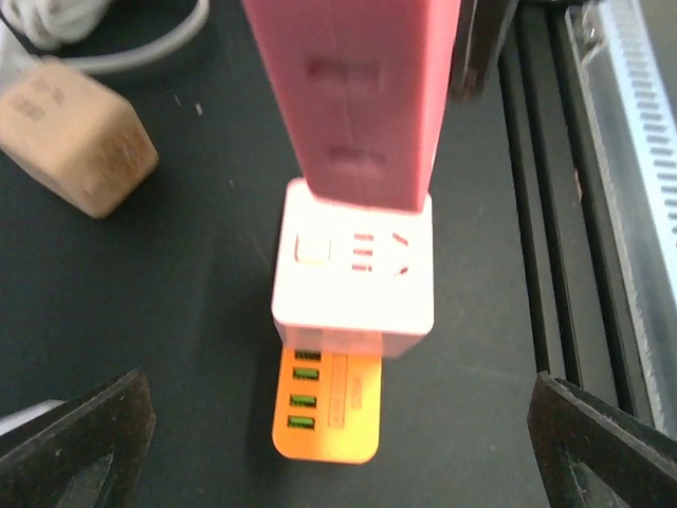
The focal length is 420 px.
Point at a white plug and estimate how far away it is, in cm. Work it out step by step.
Pixel: (353, 291)
Edge pixels: (277, 261), (433, 278)
Span in pixels = √((433 - 277)² + (278 - 261)²) = 157 px
True span ≈ 5.9 cm
Depth = focal length × true span / span in pixels = 420 × 5.9 / 157 = 15.8 cm
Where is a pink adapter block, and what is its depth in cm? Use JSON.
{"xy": [358, 68], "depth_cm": 4.1}
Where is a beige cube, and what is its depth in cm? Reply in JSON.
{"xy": [71, 132], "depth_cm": 21.1}
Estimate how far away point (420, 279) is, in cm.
15.7
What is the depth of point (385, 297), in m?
0.153
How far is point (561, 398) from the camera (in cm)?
8.2
